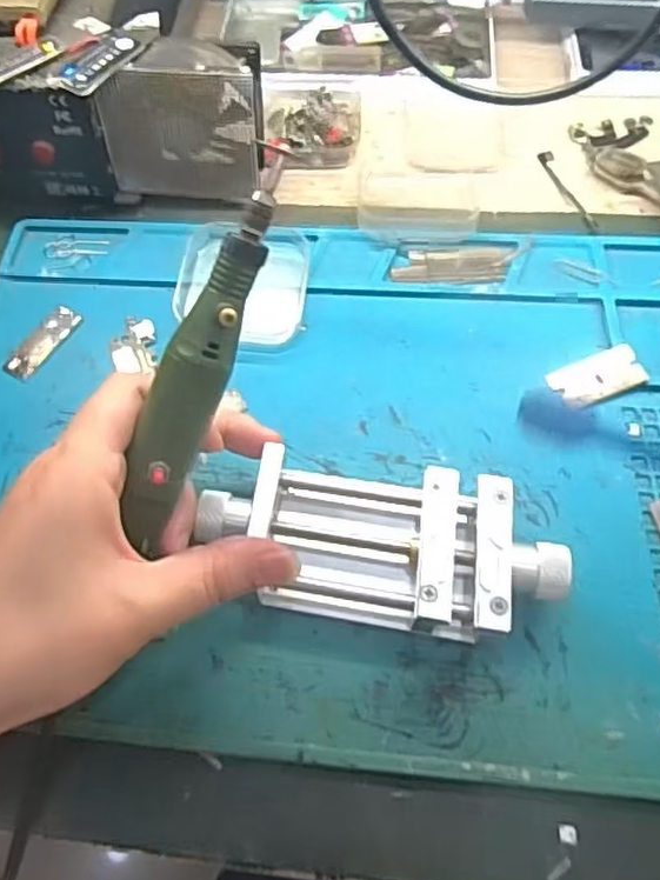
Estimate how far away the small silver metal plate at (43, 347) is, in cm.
36.1
